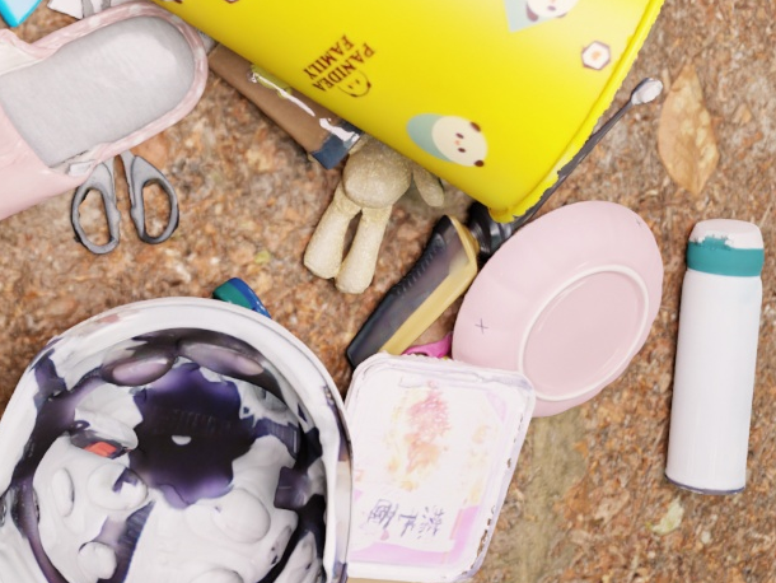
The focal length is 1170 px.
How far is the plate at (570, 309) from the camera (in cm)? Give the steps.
Opposite edges: (656, 240), (533, 414)
Real span across the line of sight ≈ 16.3 cm
Apparent span = √((656 - 533)² + (414 - 240)²) = 213 px
Distance = focal length · real span / apparent span = 1170 · 16.3 / 213 = 89.5 cm
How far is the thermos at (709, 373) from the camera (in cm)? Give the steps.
Opposite edges: (728, 218), (704, 493)
Real span across the line of sight ≈ 23.2 cm
Apparent span = √((728 - 704)² + (493 - 218)²) = 276 px
Distance = focal length · real span / apparent span = 1170 · 23.2 / 276 = 98.3 cm
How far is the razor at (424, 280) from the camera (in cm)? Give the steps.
Opposite edges: (486, 208), (351, 369)
Real span across the line of sight ≈ 15.6 cm
Apparent span = √((486 - 351)² + (369 - 208)²) = 210 px
Distance = focal length · real span / apparent span = 1170 · 15.6 / 210 = 86.9 cm
